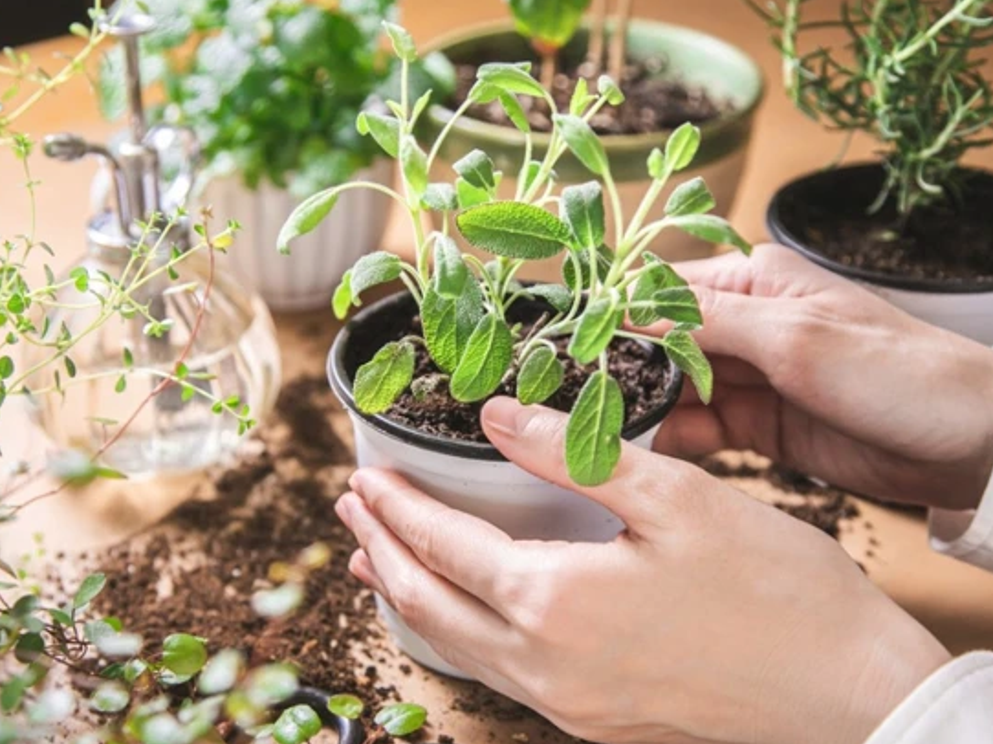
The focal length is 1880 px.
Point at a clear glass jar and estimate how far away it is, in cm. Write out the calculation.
Pixel: (149, 361)
Edges: (32, 394), (275, 339)
Size in the image = √((275 − 32)² + (394 − 339)²) = 249 px
Real size ≈ 9.9 cm
Depth = focal length × real size ÷ size in the image = 1880 × 9.9 ÷ 249 = 74.7 cm
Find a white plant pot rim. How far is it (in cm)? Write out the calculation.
Pixel: (440, 442)
Edges: (330, 376), (656, 424)
Size in the image = √((656 − 330)² + (424 − 376)²) = 330 px
Real size ≈ 10.5 cm
Depth = focal length × real size ÷ size in the image = 1880 × 10.5 ÷ 330 = 59.8 cm
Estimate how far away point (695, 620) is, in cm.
55.8
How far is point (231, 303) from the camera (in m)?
0.749
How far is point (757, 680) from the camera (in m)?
0.560
